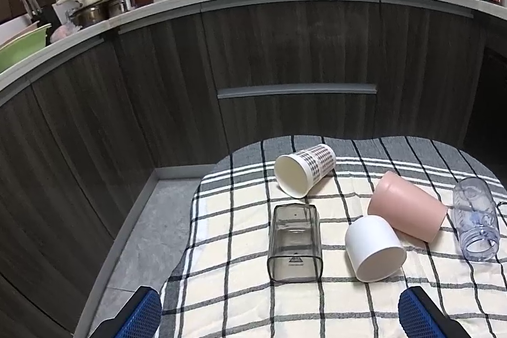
**Question:** Would a person carrying the pink cup @ column 406, row 205 over to the patterned paper cup @ column 303, row 169 have to move it toward the right or the left side of the photo?
Options: right | left
**Answer:** left

**Question:** In the picture, does the path from the patterned paper cup @ column 303, row 169 to the smoky square cup @ column 295, row 242 go down or up?
Options: up | down
**Answer:** down

**Question:** The smoky square cup @ column 295, row 242 doesn't move. Which way, right or left, does the pink cup @ column 406, row 205 need to travel in the image to reach it?
Options: right | left
**Answer:** left

**Question:** the spot where the pink cup @ column 406, row 205 is: what camera-relative move (left/right, up/down, forward/back) gets the white cup @ column 373, row 248 there?
Options: right 0.067 meters, down 0.050 meters, forward 0.053 meters | left 0.067 meters, down 0.050 meters, forward 0.053 meters | left 0.067 meters, up 0.050 meters, forward 0.053 meters | right 0.067 meters, up 0.050 meters, forward 0.053 meters
**Answer:** right 0.067 meters, up 0.050 meters, forward 0.053 meters

